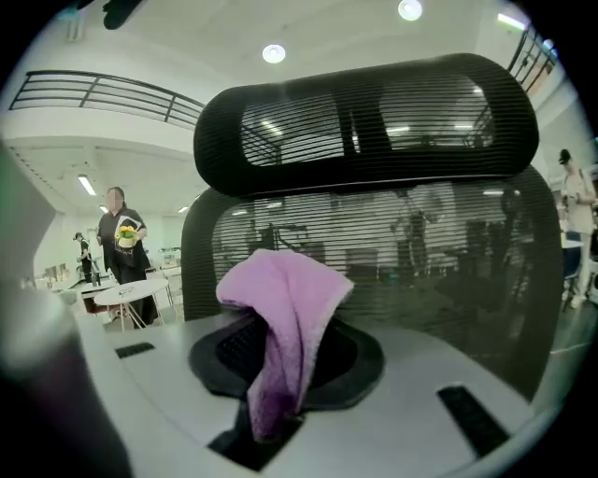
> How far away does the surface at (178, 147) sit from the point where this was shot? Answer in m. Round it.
1.6 m
